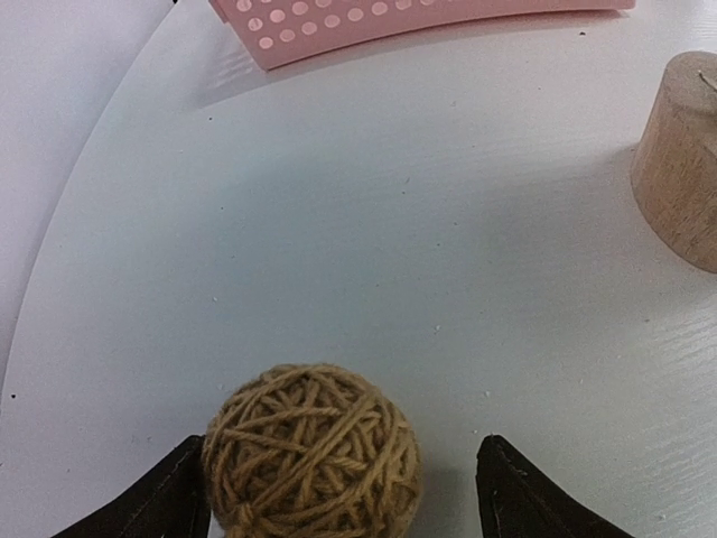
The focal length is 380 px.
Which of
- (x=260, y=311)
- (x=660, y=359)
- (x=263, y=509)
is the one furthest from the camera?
(x=260, y=311)

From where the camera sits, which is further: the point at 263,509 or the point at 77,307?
the point at 77,307

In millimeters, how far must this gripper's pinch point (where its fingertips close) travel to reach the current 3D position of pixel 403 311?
55

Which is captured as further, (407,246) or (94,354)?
(94,354)

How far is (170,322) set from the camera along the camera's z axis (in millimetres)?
158

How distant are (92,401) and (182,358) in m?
0.063

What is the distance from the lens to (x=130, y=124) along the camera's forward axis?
268 mm

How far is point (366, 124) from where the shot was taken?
0.180 m

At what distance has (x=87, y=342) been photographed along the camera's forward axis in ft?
0.556

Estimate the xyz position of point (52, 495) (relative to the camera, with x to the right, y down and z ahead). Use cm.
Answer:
(-15.5, 12.2, 13.1)

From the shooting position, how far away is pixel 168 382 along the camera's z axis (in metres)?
0.144

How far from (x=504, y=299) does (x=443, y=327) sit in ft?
0.076

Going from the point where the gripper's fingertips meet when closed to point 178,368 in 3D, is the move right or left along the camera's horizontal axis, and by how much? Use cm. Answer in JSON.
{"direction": "left", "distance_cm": 7.1}

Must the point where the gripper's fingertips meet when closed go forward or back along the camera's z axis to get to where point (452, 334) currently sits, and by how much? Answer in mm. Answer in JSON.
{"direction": "forward", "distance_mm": 29}

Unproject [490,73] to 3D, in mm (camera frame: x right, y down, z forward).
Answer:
(75, -99, 175)

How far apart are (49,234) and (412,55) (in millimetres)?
291

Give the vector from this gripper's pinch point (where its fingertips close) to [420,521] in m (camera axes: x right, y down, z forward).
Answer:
(0.022, 0.026, 0.003)

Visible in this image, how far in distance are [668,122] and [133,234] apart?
25.3 cm

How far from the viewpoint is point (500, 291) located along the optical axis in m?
0.123

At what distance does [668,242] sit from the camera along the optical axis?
108 millimetres

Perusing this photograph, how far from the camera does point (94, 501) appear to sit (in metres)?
0.125

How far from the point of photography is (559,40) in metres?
0.175

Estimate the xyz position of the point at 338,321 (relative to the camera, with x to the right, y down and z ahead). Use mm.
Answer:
(-3, 21, 136)

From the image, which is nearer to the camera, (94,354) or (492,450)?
(492,450)

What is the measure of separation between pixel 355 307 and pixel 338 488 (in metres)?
0.074

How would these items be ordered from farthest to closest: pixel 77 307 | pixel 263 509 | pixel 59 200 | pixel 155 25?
pixel 155 25 → pixel 59 200 → pixel 77 307 → pixel 263 509

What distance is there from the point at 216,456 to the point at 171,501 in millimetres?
16
